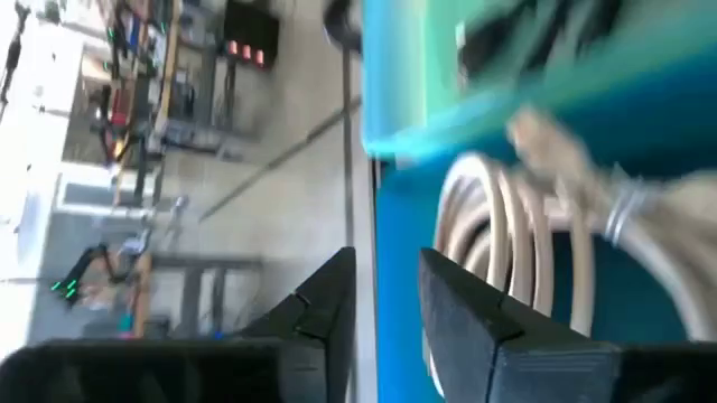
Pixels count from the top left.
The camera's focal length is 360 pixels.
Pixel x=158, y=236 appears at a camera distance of 399 cm.
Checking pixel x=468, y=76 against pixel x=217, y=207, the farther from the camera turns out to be pixel x=217, y=207.
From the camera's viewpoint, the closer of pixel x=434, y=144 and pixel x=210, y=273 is pixel x=434, y=144.
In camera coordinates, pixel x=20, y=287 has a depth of 332 cm.
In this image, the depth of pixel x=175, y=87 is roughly 302 cm.
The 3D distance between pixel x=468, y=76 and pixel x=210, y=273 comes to 321 cm.
